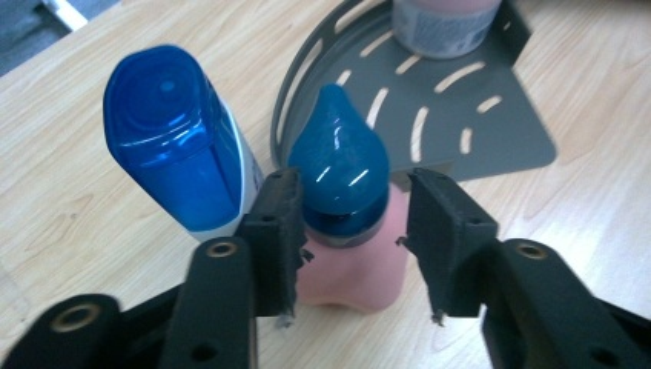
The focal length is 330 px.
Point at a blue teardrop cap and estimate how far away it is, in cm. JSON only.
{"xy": [340, 157], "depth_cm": 9.9}
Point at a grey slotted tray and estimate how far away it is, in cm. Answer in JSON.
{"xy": [478, 142], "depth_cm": 27.4}
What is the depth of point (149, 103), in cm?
10.0
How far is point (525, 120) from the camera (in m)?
0.280
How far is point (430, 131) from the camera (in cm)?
28.2
